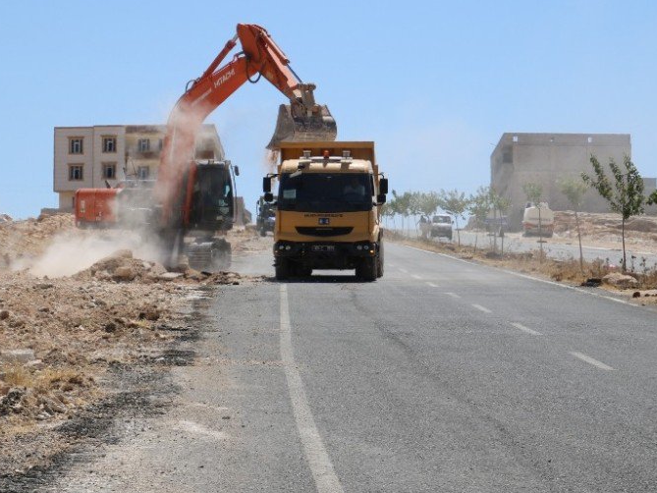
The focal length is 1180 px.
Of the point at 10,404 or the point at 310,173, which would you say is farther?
the point at 310,173

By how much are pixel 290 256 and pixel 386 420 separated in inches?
790

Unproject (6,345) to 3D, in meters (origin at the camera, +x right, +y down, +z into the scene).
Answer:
(-3.99, 1.22, 14.82)

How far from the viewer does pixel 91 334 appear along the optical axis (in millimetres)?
16906

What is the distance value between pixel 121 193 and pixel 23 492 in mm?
30850

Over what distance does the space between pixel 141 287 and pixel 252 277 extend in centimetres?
580

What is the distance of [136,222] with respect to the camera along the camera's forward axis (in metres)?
36.3

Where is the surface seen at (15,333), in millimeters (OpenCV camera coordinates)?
(-4318, 1198, 16480)

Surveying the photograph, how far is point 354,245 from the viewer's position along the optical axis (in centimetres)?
2971

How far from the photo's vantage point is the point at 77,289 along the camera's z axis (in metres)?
24.9

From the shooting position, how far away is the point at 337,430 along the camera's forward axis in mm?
9526

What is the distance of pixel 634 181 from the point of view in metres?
37.3

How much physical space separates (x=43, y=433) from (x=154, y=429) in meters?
0.86

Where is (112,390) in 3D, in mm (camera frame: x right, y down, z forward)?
(-2134, 1422, 11776)

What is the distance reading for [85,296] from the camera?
22.7m

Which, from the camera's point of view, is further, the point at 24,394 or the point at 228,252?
the point at 228,252

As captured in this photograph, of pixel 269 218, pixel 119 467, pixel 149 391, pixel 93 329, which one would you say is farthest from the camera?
pixel 269 218

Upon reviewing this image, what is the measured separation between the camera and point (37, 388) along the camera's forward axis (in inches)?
438

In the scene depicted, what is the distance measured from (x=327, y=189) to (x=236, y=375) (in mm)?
17143

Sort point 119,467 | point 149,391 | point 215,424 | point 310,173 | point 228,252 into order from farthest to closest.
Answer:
point 228,252
point 310,173
point 149,391
point 215,424
point 119,467

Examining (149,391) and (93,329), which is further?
(93,329)

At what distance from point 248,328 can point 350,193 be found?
12090 mm

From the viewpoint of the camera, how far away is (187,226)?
34656mm
